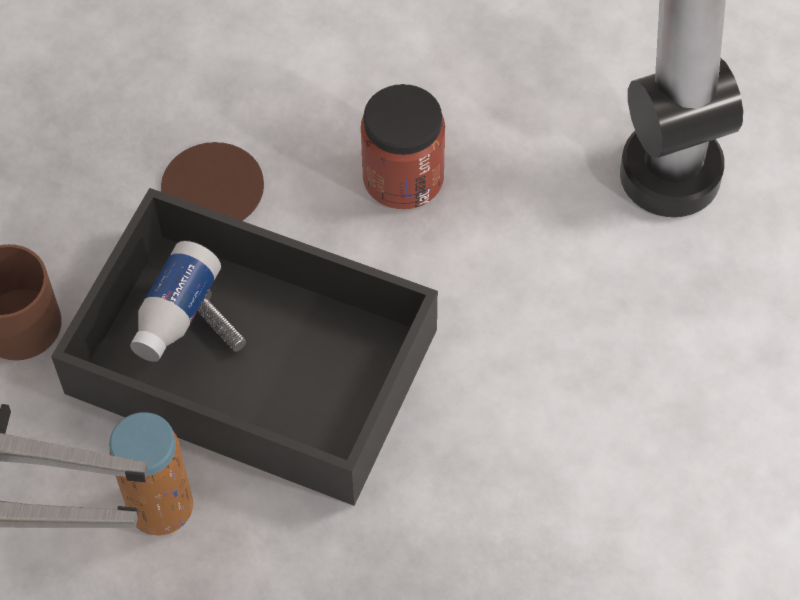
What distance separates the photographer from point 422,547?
168.0cm

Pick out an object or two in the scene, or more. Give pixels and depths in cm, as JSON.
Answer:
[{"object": "coaster", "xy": [216, 179], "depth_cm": 187.7}, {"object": "jar", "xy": [403, 146], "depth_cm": 176.8}]

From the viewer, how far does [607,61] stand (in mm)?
1953

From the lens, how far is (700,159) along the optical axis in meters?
1.81

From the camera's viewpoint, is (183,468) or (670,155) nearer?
(183,468)

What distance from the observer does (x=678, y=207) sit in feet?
6.02

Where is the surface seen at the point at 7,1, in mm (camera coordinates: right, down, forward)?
(-423, -322, 1999)

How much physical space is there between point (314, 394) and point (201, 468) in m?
0.13

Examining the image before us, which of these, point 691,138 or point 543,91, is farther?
point 543,91

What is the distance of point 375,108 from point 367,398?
0.28 m

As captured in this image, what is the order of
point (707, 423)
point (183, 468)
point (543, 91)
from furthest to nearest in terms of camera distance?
point (543, 91) → point (707, 423) → point (183, 468)

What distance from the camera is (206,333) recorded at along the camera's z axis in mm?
1789

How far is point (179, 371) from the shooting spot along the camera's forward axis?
5.802ft

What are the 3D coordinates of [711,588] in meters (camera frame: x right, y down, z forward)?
(0.278, 0.258, 1.658)

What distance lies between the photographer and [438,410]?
174.9 centimetres

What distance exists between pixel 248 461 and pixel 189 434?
60 mm

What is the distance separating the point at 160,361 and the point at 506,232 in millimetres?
365

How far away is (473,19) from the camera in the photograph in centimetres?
198.2
